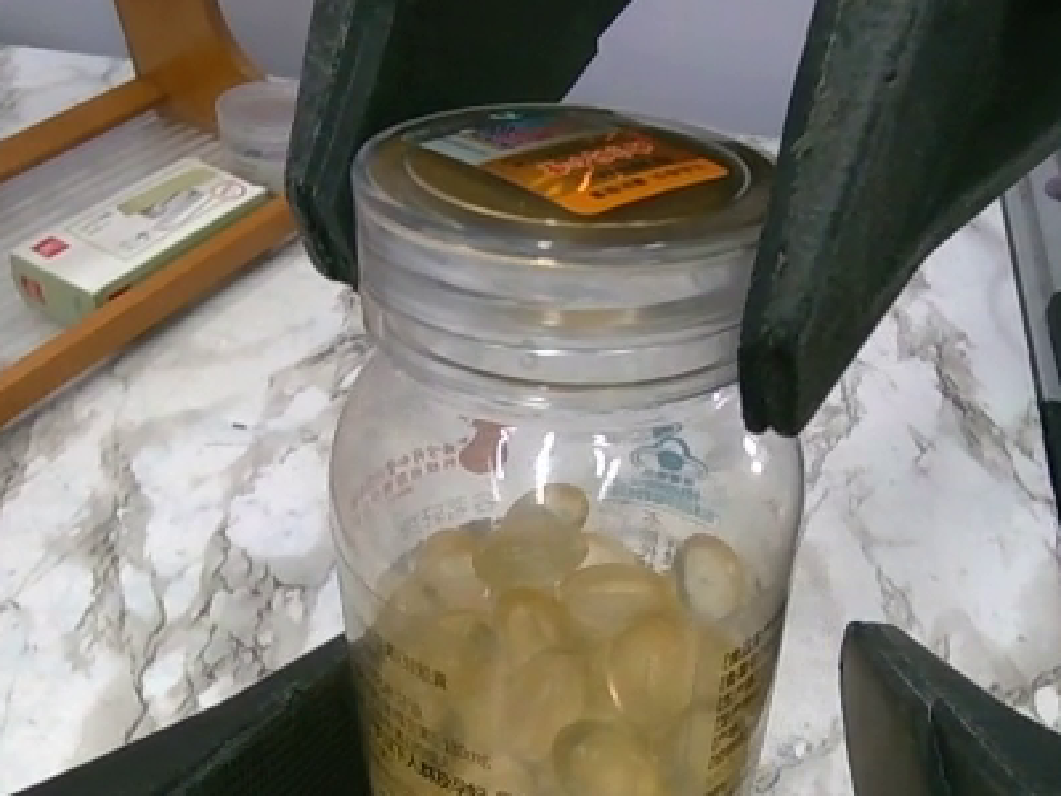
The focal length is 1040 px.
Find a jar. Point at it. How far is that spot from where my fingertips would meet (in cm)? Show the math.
Where the fingertips would meet: at (614, 647), depth ~ 14.9 cm
Jar: at (563, 524), depth ~ 9.0 cm
Forward = object depth - fingertip depth = 9.0 - 14.9 = -5.9 cm
Right of the fingertips ~ -0.2 cm
Down from the fingertips ~ -1.8 cm
Total distance = sqrt(forward**2 + right**2 + down**2) = sqrt((-5.9)**2 + (-0.2)**2 + (-1.8)**2) = 6.2 cm
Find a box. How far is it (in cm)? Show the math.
Pixel: (80, 264)
Opposite edges: (24, 298), (227, 173)
Apparent size = sqrt((227 - 24)**2 + (298 - 173)**2) = 238 px
Physical size ~ 11.8 cm
Depth = focal length * physical size / apparent size = 1040 * 11.8 / 238 = 51.6 cm
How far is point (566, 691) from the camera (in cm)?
9.8
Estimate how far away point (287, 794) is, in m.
0.107
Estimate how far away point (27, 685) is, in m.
0.368
